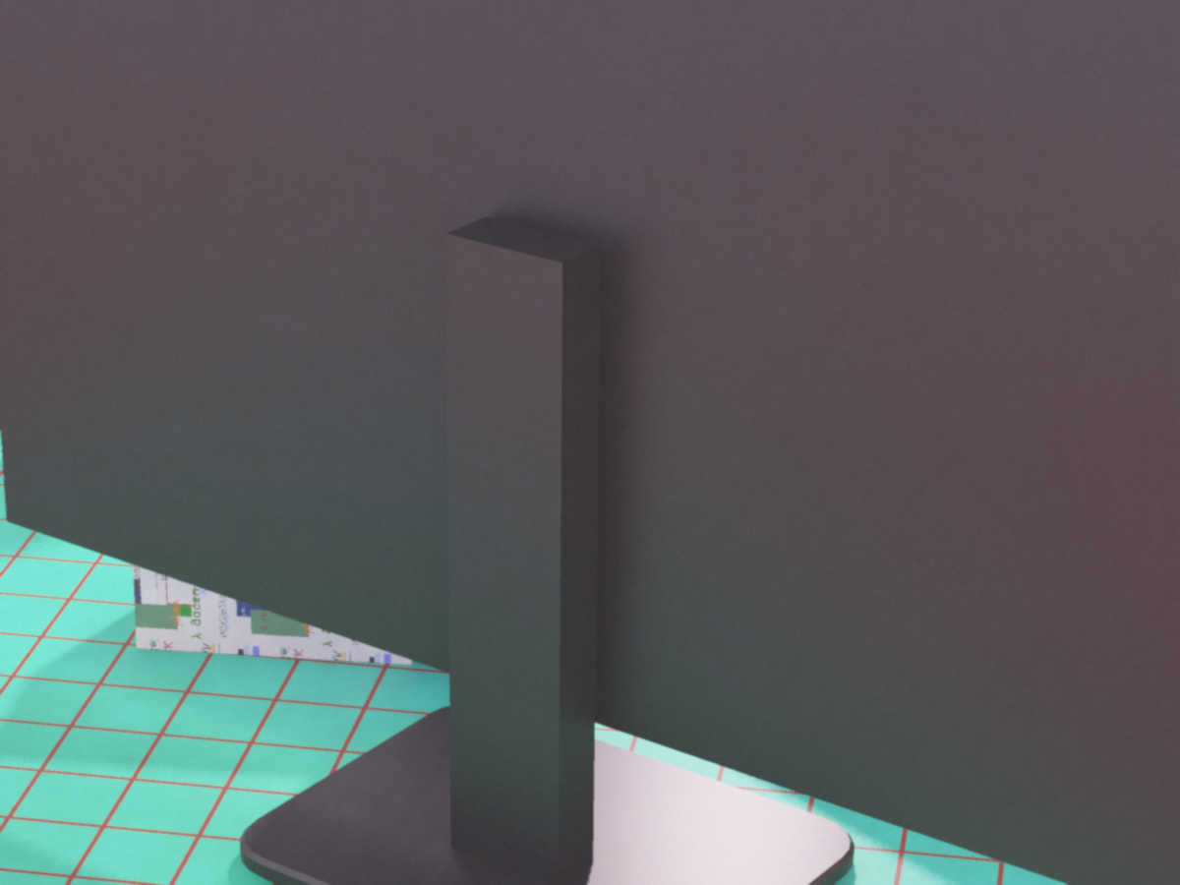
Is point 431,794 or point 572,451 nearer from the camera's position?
point 572,451

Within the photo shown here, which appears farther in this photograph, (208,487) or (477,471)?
(208,487)

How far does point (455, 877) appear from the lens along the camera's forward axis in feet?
4.310

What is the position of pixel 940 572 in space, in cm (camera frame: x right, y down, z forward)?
(12.9, 4.8, 117.8)

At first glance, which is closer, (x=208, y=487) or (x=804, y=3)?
(x=804, y=3)

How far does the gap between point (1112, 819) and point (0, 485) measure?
0.739 meters

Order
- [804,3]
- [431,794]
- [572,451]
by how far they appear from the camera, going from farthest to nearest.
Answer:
[431,794], [572,451], [804,3]

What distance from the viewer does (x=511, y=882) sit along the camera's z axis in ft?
4.300

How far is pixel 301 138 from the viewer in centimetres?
129.5

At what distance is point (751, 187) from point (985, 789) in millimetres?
241

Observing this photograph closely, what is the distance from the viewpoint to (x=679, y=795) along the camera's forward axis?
1.379m

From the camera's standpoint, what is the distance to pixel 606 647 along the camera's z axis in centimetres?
128.6

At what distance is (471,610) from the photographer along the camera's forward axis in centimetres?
128.6

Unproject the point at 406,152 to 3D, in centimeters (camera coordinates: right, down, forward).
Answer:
(-7.2, -11.4, 126.5)

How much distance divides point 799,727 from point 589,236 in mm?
206

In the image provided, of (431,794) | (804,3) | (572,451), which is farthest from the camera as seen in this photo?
(431,794)

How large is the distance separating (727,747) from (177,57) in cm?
36.2

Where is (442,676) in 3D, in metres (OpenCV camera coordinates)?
(-0.069, 0.109, 1.501)

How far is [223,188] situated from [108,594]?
0.319m

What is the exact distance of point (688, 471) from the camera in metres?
1.232

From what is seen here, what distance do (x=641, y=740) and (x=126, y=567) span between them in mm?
311

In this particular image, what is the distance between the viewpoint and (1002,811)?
47.09 inches

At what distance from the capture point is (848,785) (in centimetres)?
123.5
